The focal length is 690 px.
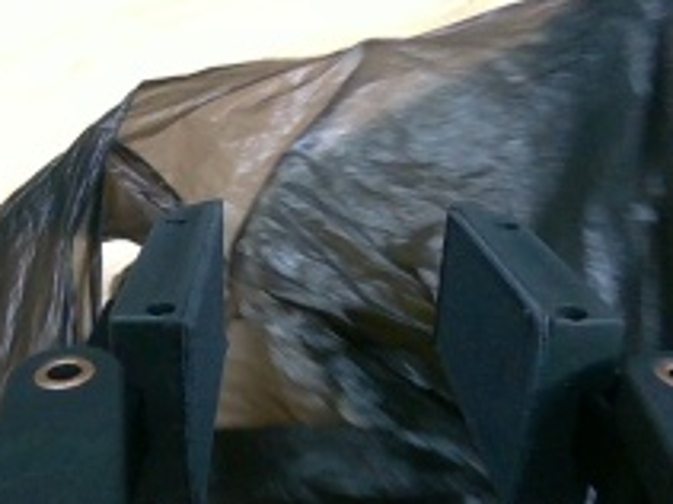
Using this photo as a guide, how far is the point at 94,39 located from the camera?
34.5 cm

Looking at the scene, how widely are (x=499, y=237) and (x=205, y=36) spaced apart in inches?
11.90

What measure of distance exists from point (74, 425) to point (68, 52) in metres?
0.320

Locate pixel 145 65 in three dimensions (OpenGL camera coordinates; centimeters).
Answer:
(-9.7, 9.5, -34.2)

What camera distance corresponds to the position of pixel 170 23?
363 millimetres

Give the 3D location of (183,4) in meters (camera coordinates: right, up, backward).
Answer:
(-0.085, 0.137, -0.374)

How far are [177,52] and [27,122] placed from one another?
0.286 feet

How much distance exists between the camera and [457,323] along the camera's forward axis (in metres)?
0.102

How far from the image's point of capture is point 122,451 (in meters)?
0.059

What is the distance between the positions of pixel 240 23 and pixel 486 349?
32.2 centimetres

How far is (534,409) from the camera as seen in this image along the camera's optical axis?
8.1 centimetres

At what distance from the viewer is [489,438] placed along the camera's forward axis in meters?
0.091

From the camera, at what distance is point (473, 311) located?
0.097 metres

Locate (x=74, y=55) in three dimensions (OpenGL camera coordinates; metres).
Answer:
(-0.133, 0.100, -0.337)

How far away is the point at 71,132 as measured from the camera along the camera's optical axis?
0.309 metres

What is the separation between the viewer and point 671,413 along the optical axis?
0.068 meters
